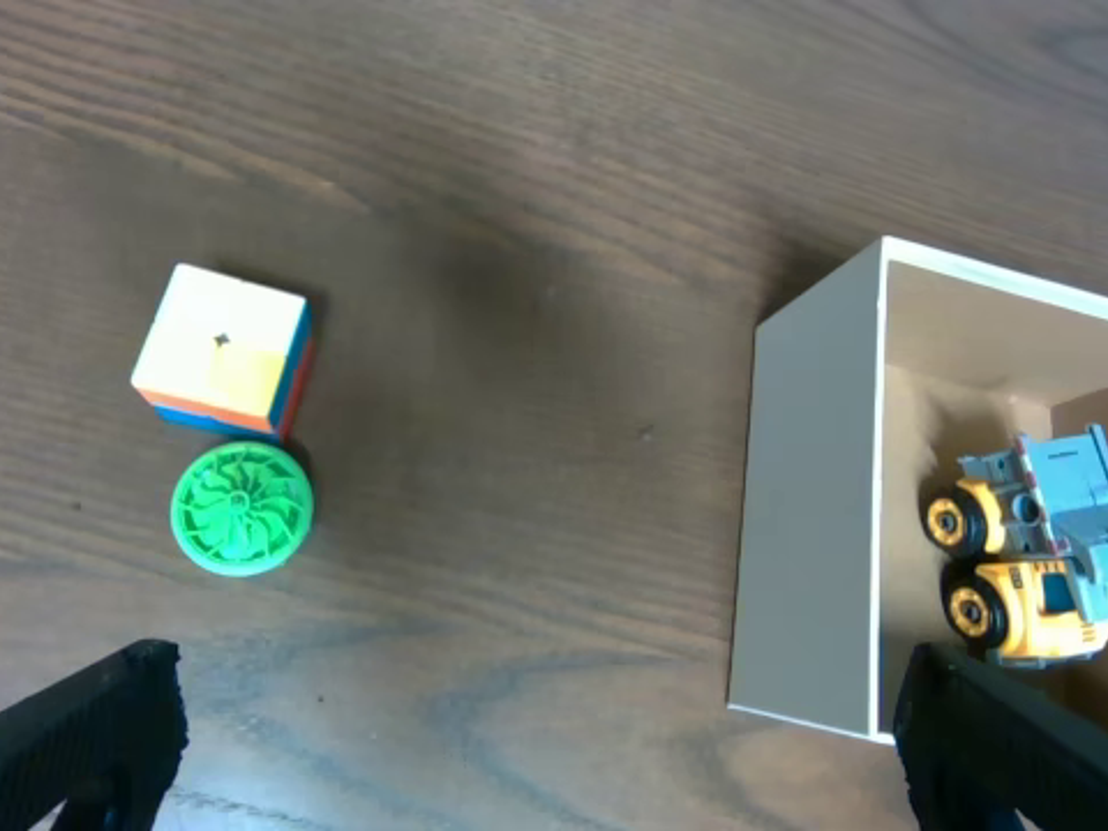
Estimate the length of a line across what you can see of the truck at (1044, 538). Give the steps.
Physical size ≈ 9.4 cm
Edges: (1012, 452), (1089, 657)
Size in pixels = √((1089 − 1012)² + (657 − 452)²) = 219 px
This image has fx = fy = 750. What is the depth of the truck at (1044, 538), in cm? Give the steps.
Depth = focal length × physical size / size in pixels = 750 × 9.4 / 219 = 32.2 cm
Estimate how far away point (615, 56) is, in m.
0.412
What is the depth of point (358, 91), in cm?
37.1
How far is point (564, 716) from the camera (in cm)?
31.7
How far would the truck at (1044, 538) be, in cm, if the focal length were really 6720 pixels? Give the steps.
Depth = focal length × physical size / size in pixels = 6720 × 9.4 / 219 = 288.4 cm
